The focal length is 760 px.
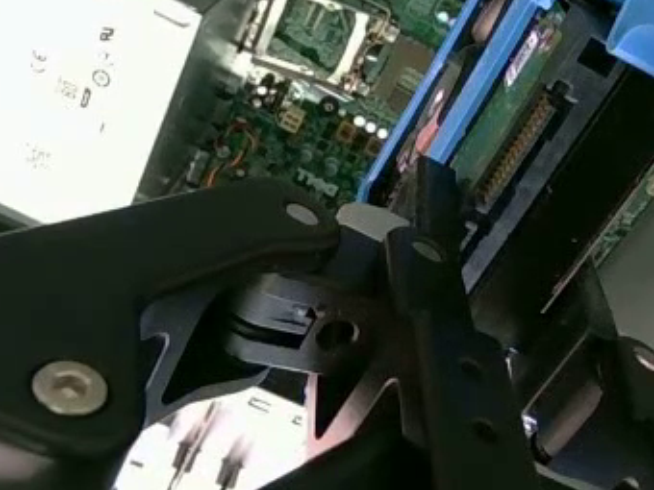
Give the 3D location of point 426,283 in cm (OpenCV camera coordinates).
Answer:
(1.4, 0.5, 10.7)

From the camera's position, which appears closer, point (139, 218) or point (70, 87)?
point (139, 218)

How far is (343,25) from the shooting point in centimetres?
41.7

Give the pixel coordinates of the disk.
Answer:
(556, 93)

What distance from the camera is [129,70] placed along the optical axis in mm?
298

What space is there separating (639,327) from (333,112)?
207 millimetres

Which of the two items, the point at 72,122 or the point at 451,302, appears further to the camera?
the point at 72,122

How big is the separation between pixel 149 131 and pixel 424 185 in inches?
7.38

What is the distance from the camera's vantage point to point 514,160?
0.134 m

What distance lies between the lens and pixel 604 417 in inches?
4.35

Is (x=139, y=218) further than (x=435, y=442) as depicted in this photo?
Yes

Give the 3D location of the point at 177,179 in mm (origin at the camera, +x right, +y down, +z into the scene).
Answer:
(-82, -36, 444)

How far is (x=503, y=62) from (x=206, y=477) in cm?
53.2

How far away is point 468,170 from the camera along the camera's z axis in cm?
14.8

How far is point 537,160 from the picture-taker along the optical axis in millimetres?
131

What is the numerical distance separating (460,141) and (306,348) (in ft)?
0.212

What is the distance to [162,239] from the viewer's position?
9.6 cm

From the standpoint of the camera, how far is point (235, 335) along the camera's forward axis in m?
0.107
